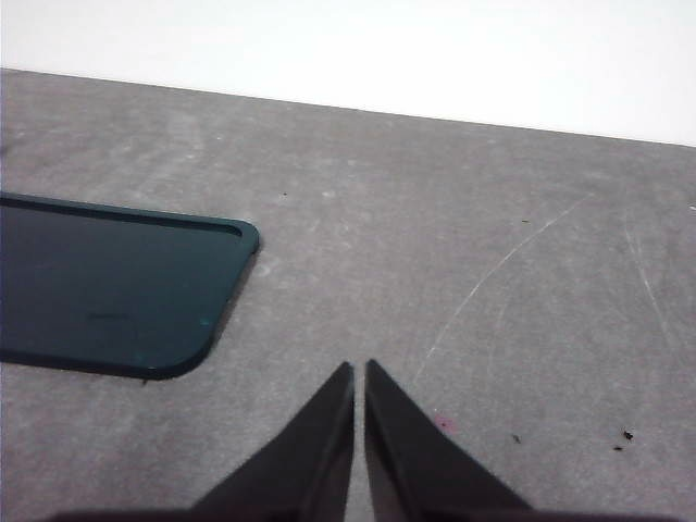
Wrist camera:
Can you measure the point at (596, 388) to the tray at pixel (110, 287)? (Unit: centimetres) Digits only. 30.4
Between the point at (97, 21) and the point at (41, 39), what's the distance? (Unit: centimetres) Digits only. 9.1
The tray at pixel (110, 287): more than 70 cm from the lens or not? No.
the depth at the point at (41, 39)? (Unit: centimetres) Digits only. 68.0
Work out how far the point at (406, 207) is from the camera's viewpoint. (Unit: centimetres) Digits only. 45.9
